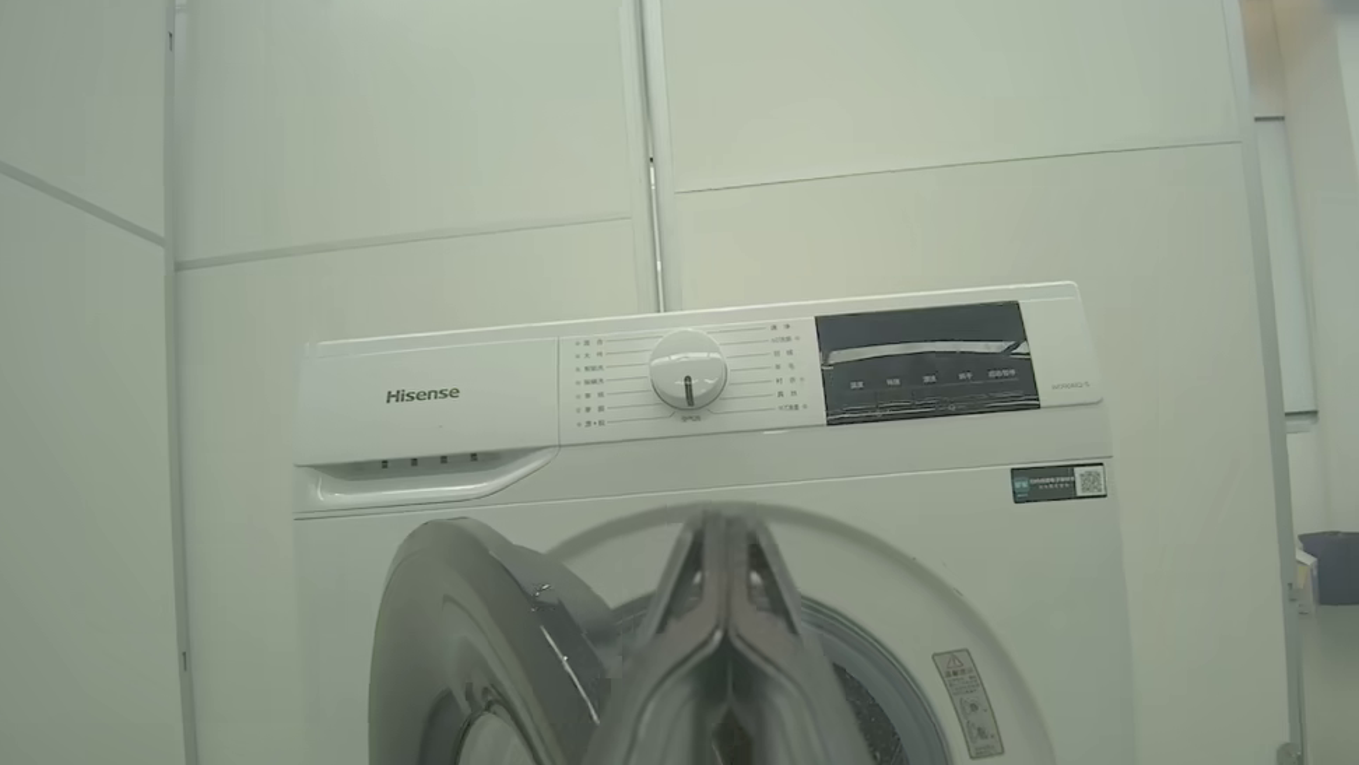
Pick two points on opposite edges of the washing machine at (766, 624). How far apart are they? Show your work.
Actual size ≈ 53.1 cm
Endpoints: (303, 655), (1125, 601)
Size in the image = √((1125 − 303)² + (655 − 601)²) = 824 px
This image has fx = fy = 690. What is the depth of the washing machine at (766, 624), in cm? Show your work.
Depth = focal length × actual size / size in the image = 690 × 53.1 / 824 = 44.5 cm
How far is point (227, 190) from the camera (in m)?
1.040
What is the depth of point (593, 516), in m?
0.440
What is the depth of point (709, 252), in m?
0.996
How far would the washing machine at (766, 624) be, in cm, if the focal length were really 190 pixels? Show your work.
Depth = focal length × actual size / size in the image = 190 × 53.1 / 824 = 12.2 cm
